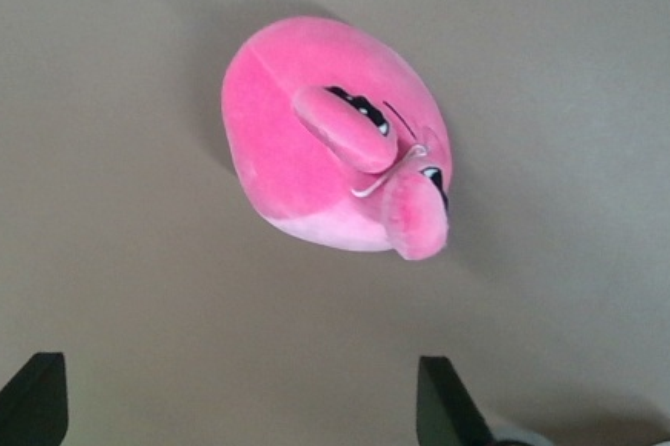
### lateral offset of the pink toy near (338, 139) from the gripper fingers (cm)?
right: 4.0

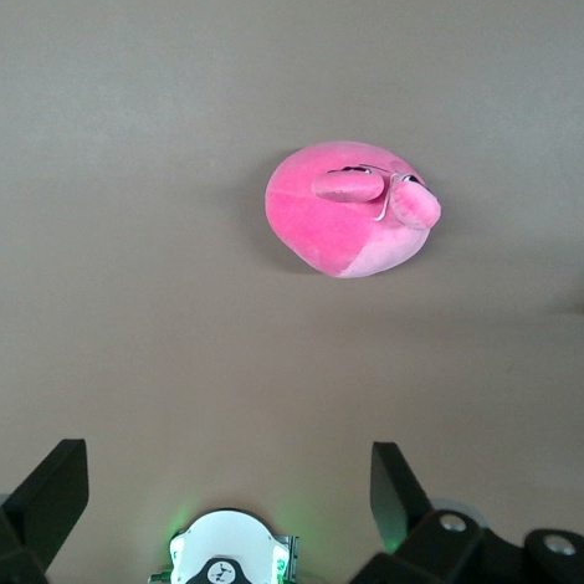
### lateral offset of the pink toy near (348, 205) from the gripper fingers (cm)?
right: 9.5

